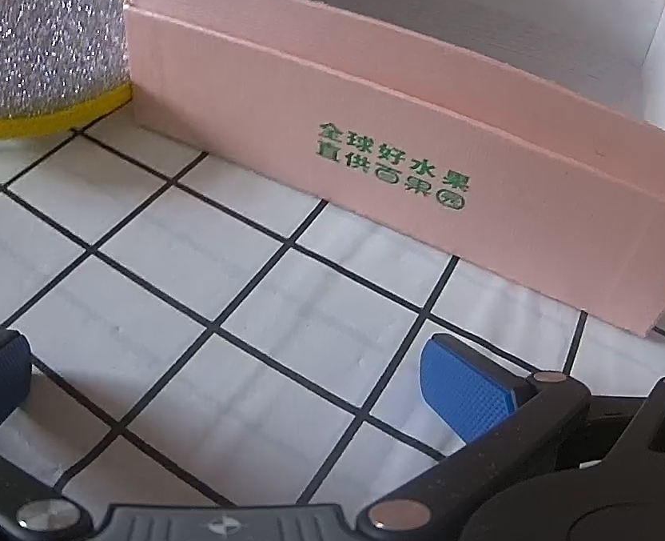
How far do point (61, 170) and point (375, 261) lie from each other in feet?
0.371

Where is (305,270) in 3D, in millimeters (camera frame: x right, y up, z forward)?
(-8, 0, 183)

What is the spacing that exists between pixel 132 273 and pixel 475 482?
0.132 metres

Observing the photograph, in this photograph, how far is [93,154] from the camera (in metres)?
0.201

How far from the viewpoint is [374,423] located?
0.153 meters

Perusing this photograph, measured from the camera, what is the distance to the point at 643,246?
158 mm

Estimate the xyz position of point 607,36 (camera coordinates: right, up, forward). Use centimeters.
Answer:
(15.8, 12.3, 29.2)

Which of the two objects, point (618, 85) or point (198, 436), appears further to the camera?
point (618, 85)

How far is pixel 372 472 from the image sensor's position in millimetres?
144

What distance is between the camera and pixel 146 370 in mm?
153

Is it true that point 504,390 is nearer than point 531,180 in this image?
Yes

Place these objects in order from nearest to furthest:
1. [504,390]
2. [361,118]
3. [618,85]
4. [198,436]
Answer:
1. [504,390]
2. [198,436]
3. [361,118]
4. [618,85]

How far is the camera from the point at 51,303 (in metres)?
0.161

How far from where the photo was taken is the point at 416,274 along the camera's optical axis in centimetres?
18.7

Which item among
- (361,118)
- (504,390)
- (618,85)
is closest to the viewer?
(504,390)

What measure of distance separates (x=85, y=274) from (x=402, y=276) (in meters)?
0.097

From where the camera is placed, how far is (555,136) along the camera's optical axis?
15.0 centimetres

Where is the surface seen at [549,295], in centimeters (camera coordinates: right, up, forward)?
(7.1, -0.9, 18.8)

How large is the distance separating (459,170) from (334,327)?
0.188ft

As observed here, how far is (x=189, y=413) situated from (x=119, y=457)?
0.021 m

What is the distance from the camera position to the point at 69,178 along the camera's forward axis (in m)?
0.193

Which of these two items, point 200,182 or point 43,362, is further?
point 200,182

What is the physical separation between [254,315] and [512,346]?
0.077 m
